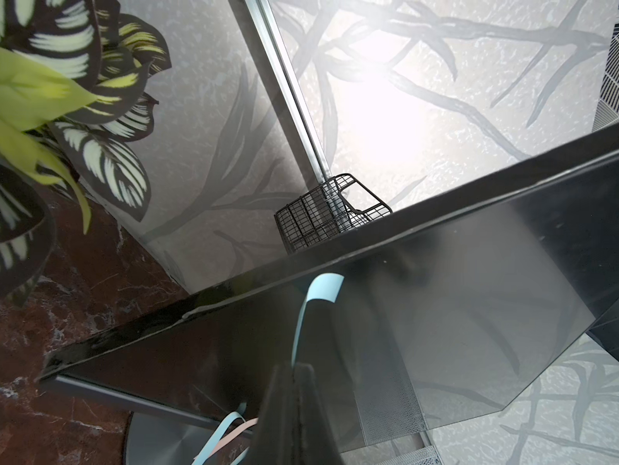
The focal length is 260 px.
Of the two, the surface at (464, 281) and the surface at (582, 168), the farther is the surface at (464, 281).
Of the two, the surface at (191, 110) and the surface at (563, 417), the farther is the surface at (563, 417).
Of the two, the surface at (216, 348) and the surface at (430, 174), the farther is the surface at (430, 174).
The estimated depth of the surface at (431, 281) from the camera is 14.4 cm.
